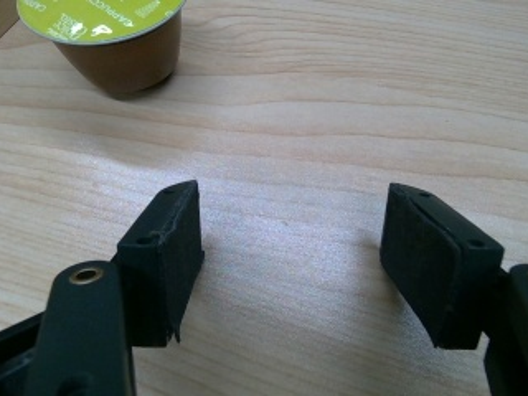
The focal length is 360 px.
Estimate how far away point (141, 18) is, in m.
0.106
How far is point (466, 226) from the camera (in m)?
0.070
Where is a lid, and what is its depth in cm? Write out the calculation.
Position in the image: (88, 22)
Edges: (23, 22), (164, 22)
Size in pixels = 164 - 23 = 141 px
Real size ≈ 4.1 cm
Depth = focal length · real size / size in pixels = 360 · 4.1 / 141 = 10.5 cm
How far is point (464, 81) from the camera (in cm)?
14.4
